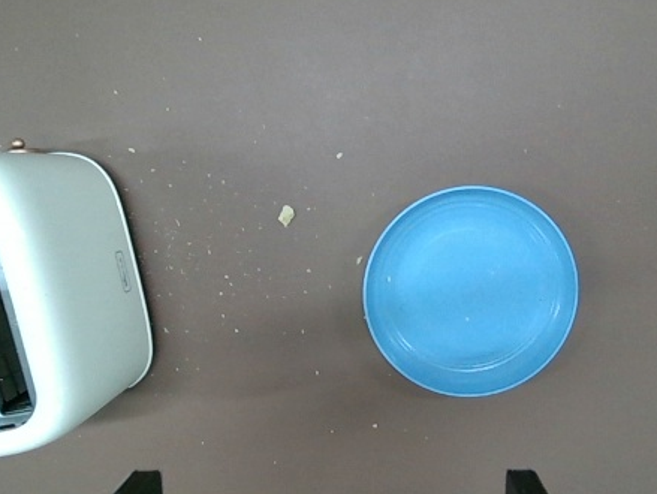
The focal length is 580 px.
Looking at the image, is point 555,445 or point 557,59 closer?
point 557,59

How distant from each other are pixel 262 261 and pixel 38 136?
0.790 feet

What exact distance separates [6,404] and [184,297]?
180mm

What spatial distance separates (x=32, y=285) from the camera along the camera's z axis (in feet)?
1.37

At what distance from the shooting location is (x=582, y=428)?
553mm

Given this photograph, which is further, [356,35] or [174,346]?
[174,346]

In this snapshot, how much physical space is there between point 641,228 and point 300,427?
383 millimetres

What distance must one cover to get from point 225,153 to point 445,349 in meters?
0.28

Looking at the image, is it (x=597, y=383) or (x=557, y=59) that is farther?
(x=597, y=383)

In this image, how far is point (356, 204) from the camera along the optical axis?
54.7 cm

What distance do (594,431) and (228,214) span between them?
1.373 feet

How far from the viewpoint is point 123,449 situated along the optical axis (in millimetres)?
603

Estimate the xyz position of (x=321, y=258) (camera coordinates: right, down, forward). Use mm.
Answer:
(-6, 11, 557)

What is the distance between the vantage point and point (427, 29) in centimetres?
52.0

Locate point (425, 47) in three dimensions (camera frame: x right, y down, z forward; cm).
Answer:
(8.8, -18.0, 52.3)

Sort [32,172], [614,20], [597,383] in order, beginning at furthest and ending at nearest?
[597,383]
[614,20]
[32,172]

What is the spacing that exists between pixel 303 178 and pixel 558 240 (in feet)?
0.80

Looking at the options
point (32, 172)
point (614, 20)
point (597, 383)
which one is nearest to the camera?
point (32, 172)

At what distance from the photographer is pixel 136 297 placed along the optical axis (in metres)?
0.55

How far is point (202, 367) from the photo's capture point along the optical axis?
583mm

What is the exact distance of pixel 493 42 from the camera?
0.52 m

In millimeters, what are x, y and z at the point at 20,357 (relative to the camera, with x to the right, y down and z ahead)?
(-218, 78, 424)

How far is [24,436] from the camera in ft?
1.41
